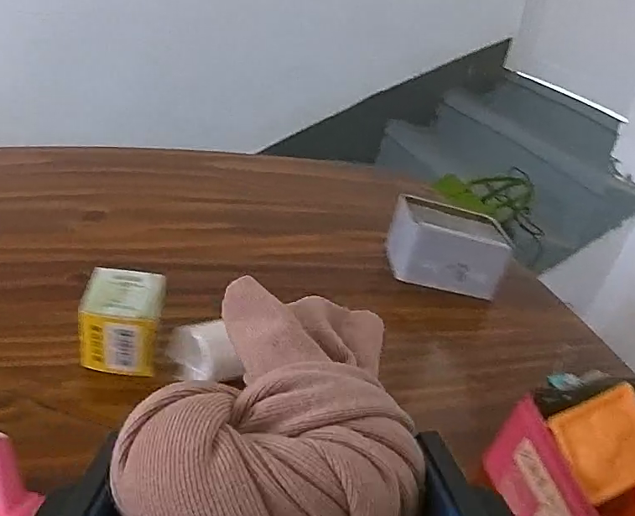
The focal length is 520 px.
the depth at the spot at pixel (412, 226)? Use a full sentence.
The camera sees the spot at pixel (412, 226) at a depth of 19 inches.
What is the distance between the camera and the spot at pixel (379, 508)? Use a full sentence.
The estimated depth of the spot at pixel (379, 508) from the camera is 3 inches.
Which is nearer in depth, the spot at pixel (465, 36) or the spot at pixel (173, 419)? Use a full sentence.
Looking at the spot at pixel (465, 36) and the spot at pixel (173, 419), the camera sits closer to the spot at pixel (173, 419).
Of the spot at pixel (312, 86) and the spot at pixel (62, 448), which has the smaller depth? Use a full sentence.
Looking at the spot at pixel (312, 86) and the spot at pixel (62, 448), what sits nearer the lens is the spot at pixel (62, 448).
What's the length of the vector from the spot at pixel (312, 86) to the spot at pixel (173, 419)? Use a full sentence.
As the crow flies, the spot at pixel (312, 86) to the spot at pixel (173, 419) is 74 inches.
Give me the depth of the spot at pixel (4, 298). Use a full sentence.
The scene depth at the spot at pixel (4, 298) is 13 inches.
